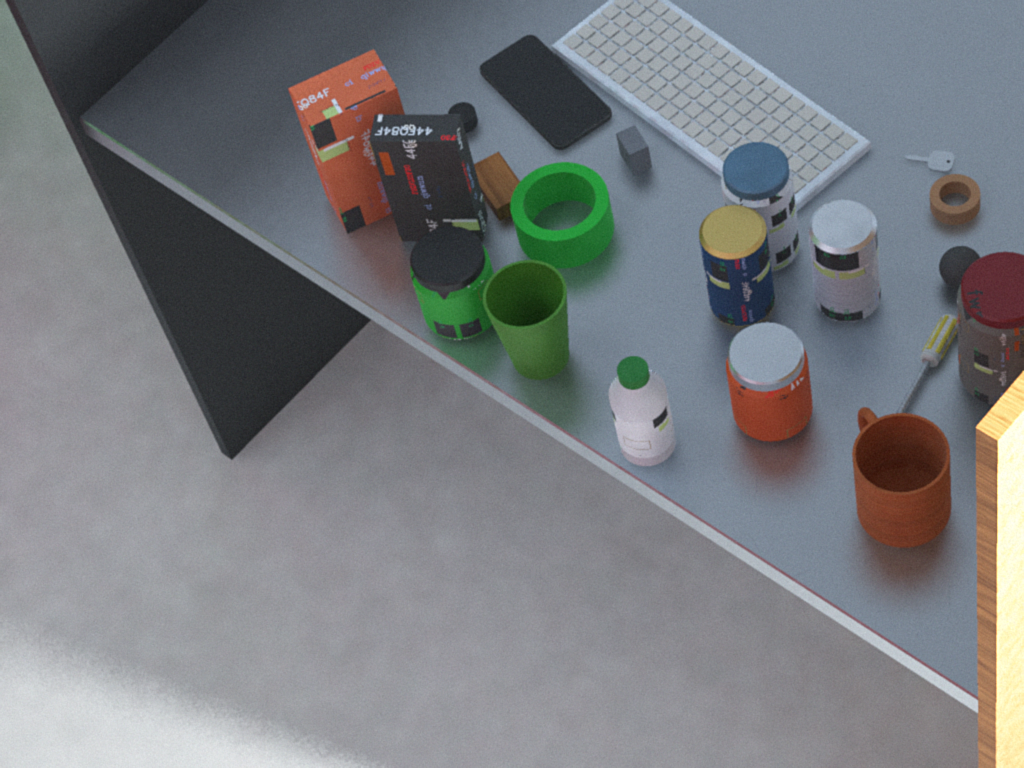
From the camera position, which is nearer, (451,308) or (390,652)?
(451,308)

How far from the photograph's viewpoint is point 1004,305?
2.278 meters

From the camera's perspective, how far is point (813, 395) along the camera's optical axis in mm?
2428

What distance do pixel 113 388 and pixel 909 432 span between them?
58.75 inches

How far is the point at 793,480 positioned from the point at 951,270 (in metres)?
0.270

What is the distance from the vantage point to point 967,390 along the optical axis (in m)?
2.395

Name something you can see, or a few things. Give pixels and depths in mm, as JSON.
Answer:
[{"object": "box", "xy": [427, 173], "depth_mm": 2511}, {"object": "cap", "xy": [466, 115], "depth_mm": 2678}]

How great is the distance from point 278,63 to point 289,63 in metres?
0.013

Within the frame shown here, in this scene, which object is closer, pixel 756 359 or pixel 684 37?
pixel 756 359

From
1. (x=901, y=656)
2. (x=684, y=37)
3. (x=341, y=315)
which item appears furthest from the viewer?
(x=341, y=315)

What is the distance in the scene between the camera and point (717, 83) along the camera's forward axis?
264.7 cm

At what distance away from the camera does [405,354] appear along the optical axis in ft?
11.239

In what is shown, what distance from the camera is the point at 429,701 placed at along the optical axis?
311.9cm

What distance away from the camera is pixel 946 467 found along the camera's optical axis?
7.375 ft

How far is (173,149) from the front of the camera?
2741 mm

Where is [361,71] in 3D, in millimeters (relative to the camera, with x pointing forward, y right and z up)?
(2518, -153, 318)

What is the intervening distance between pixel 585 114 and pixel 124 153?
52.5cm

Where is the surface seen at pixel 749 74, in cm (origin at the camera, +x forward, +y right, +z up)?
(265.1, 25.5, 33.2)
